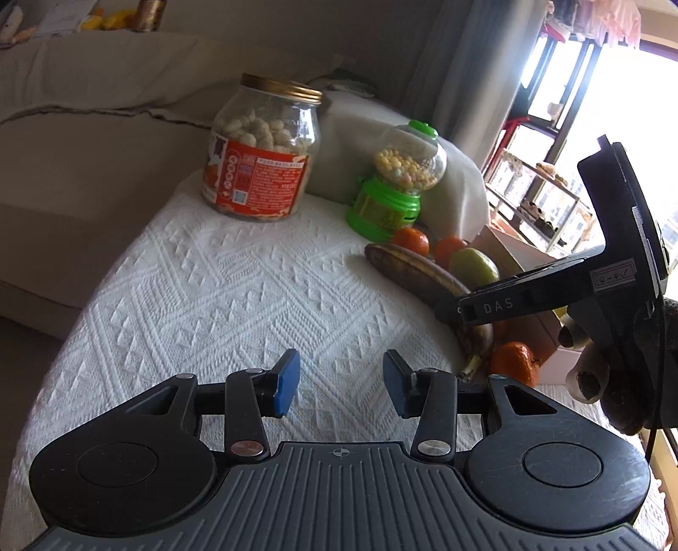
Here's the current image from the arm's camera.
The spot at (245,15) is further than the spot at (497,528) by how much?
28.8 inches.
For this image, is the spot at (513,233) less than 41 inches away from the camera?
No.
which one is more distant the spot at (185,529) or the spot at (504,182)
The spot at (504,182).
Camera-to-spot at (103,112) range?
25.1 inches.
From this vantage point, how far off is the spot at (548,68)?
79.8 inches.
